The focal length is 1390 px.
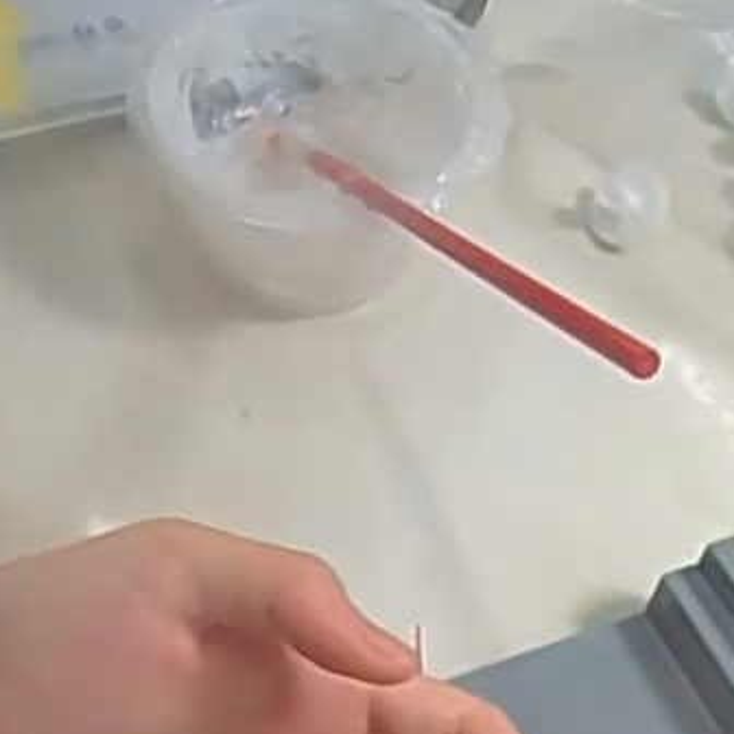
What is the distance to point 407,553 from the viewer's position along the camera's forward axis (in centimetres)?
44.4

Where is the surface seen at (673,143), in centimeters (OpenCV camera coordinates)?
(11.1, -8.2, 51.8)

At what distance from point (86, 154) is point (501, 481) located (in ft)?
0.61

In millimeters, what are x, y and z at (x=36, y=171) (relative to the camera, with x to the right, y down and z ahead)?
(-116, -68, 475)

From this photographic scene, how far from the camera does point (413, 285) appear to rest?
1.468 ft

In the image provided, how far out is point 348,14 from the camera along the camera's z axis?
0.46 meters

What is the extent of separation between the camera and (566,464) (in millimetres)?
429

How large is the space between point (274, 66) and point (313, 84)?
0.65 inches

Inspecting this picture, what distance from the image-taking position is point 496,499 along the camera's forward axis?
43.5cm

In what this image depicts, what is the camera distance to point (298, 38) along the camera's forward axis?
46.9cm

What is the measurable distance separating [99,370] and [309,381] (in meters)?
0.07

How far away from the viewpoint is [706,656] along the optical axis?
0.37 metres

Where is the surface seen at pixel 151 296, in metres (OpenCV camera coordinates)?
(-0.071, -0.023, 0.452)

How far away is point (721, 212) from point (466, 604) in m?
0.17

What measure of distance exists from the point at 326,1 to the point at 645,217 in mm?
128

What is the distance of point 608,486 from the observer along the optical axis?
424mm

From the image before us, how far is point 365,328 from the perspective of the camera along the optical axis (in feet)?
1.46

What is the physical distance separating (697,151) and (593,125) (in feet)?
0.13
